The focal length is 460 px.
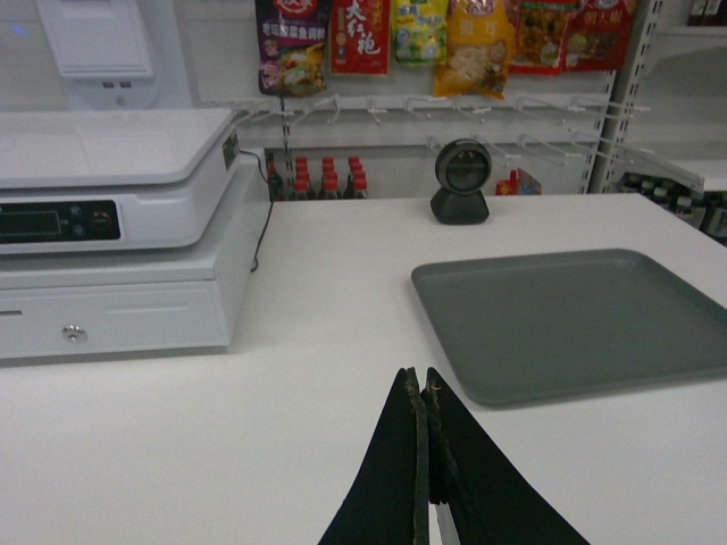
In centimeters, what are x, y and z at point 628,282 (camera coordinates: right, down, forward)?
(33.6, -0.1, 60.4)

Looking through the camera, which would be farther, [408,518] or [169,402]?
[169,402]

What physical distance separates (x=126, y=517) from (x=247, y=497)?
85 mm

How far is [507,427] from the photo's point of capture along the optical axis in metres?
0.400

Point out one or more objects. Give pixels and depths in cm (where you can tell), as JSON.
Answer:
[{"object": "tray", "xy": [574, 321]}, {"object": "checkout", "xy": [228, 444], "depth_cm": 38.6}]

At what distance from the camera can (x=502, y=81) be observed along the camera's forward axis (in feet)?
3.747

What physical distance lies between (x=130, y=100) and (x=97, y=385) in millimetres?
427

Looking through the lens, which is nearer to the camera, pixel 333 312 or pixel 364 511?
pixel 364 511

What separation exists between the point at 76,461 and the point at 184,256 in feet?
0.635

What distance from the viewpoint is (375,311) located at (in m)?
0.552

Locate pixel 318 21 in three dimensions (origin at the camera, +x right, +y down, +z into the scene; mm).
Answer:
(-126, -598, 1043)

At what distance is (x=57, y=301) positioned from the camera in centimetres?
42.6

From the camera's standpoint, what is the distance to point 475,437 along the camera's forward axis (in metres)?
0.078

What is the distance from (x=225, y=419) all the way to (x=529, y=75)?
114.7 centimetres

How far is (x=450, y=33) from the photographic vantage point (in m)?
1.083

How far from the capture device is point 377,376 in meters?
0.456

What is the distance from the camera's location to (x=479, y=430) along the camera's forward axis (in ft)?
0.255

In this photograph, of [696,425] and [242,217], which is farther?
[242,217]
